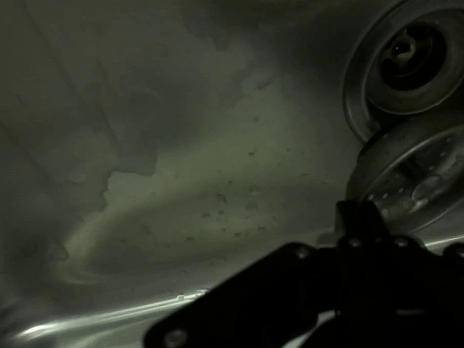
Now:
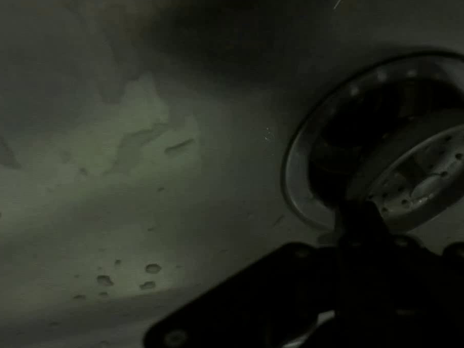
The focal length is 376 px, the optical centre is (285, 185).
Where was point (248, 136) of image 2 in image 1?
[313, 69]
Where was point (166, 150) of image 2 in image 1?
[256, 85]
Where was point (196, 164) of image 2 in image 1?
[277, 96]
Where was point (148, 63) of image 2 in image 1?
[241, 17]
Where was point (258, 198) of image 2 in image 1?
[327, 125]
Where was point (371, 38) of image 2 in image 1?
out of view
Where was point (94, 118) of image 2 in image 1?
[210, 62]
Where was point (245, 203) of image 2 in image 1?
[318, 130]
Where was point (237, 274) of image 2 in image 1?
on the gripper
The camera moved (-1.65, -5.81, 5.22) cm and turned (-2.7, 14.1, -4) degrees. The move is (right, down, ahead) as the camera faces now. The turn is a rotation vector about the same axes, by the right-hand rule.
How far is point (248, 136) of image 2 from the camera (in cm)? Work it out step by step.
In image 1: (313, 69)
Lens distortion: small
With the camera's turn undone = (313, 69) rotated by (2.7, -14.1, 4) degrees = (228, 47)
Shift in y = 47 - 136 = -89 px
Pixels from centre = 47 - 185 = -138 px
Depth = (focal length × move down - pixels from centre × move ahead) / shift = (376 × (-5.81) - (-138) × 5.22) / (-89) = (-2184.56 - (-720.36)) / (-89) = -1464.2 / (-89) = 16.5 cm
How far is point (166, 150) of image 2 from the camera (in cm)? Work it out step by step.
In image 1: (256, 85)
Lens distortion: small
With the camera's turn undone = (256, 85) rotated by (2.7, -14.1, 4) degrees = (166, 55)
Shift in y = 55 - 150 = -95 px
Pixels from centre = 55 - 185 = -130 px
Depth = (focal length × move down - pixels from centre × move ahead) / shift = (376 × (-5.81) - (-130) × 5.22) / (-95) = (-2184.56 - (-678.6)) / (-95) = -1505.96 / (-95) = 15.9 cm
